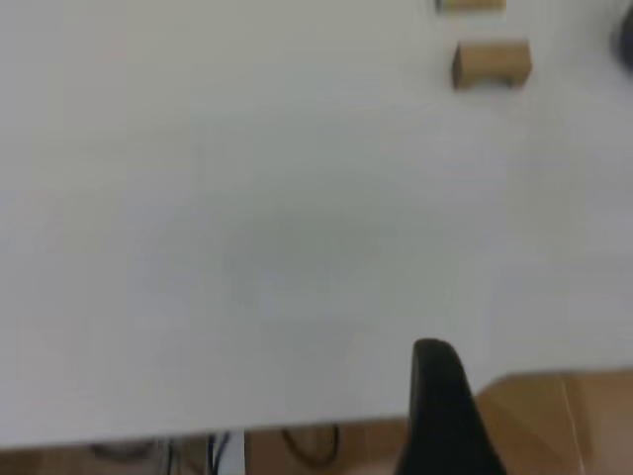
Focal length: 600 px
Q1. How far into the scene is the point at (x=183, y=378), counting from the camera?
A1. 464 mm

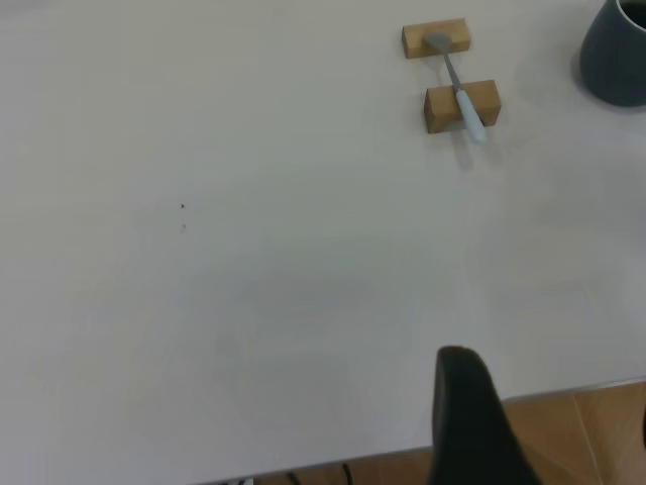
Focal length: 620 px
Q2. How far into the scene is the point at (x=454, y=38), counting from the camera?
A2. 603 mm

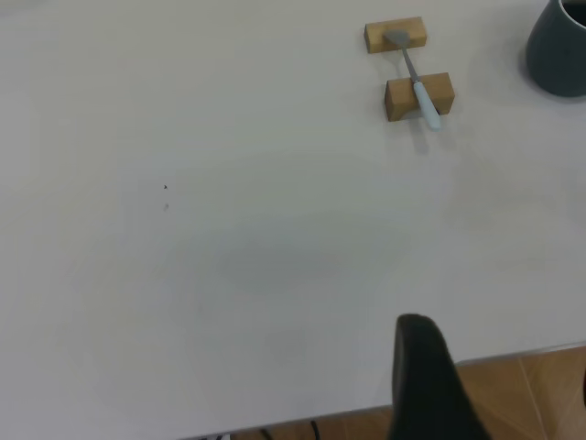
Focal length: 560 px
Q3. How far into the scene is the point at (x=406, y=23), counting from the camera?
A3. 610 mm

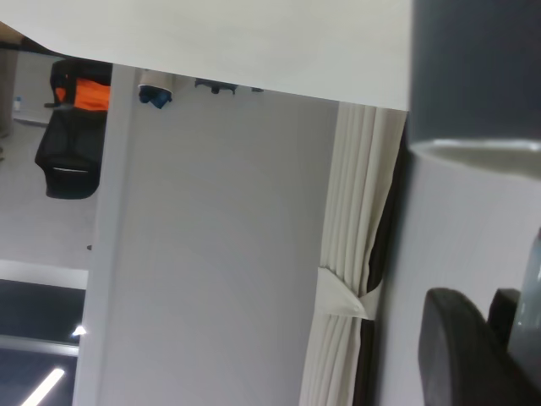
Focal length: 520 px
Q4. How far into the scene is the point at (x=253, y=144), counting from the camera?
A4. 1466 mm

